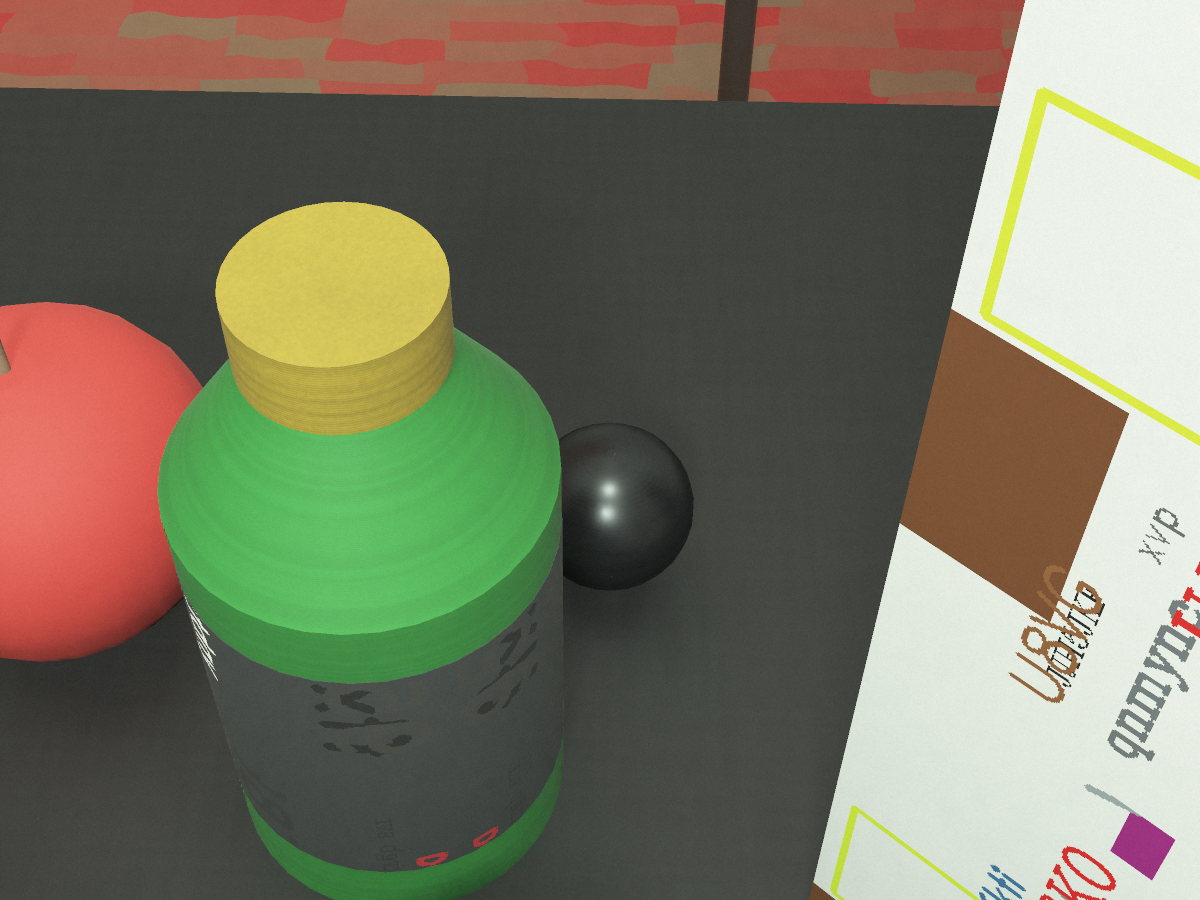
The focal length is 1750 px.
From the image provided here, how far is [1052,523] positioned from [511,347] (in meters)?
0.21

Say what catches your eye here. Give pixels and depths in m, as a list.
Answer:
- ball [621, 506]: 0.323 m

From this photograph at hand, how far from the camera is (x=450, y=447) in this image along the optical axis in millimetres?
235

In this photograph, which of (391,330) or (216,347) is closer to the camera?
(391,330)

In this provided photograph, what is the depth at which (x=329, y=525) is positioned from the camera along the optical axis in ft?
0.76

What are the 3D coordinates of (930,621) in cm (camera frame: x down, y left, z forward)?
(2.1, -4.1, 21.6)

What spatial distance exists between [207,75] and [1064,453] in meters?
1.62

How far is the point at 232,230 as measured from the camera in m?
0.41

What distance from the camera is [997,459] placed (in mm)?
189

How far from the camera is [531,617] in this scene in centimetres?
25.7

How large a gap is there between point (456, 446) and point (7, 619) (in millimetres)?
108

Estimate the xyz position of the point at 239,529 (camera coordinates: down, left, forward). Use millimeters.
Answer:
(11, 49, 235)

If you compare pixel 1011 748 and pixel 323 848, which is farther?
pixel 323 848

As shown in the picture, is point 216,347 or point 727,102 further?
point 727,102

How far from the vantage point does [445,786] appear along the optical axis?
27.3 cm

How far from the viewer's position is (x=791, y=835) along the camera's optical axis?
1.026 feet

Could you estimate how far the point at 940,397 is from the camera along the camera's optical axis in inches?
7.45

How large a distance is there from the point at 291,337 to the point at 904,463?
0.596 feet
